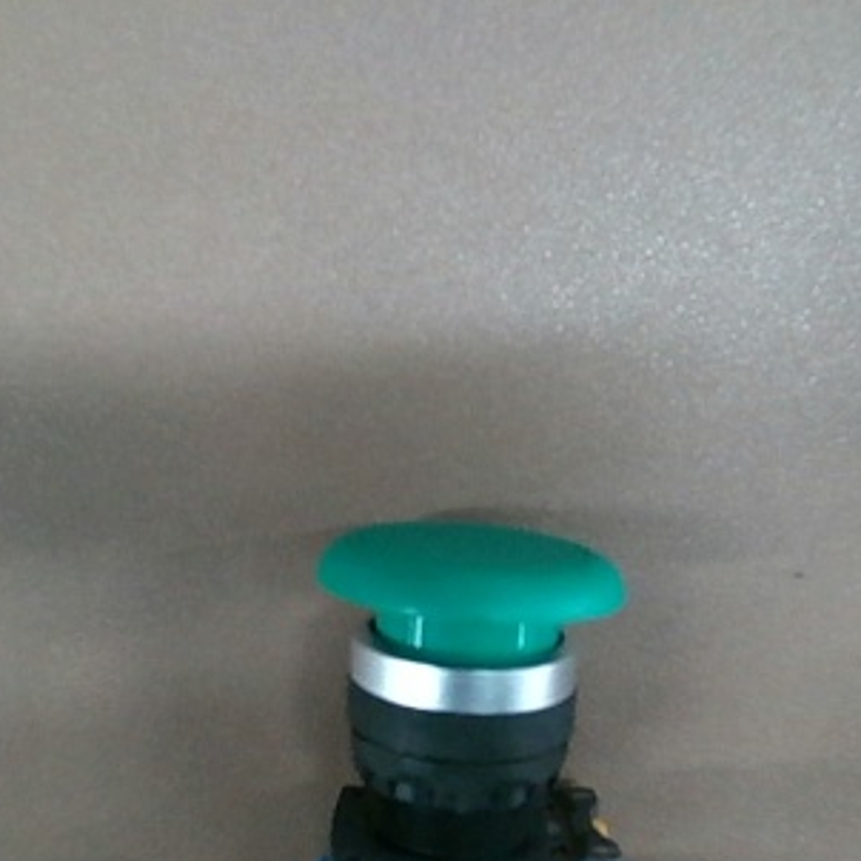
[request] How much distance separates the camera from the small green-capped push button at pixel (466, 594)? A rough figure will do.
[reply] It's 13 cm away.
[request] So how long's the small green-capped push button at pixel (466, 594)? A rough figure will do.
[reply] It measures roughly 4 cm.
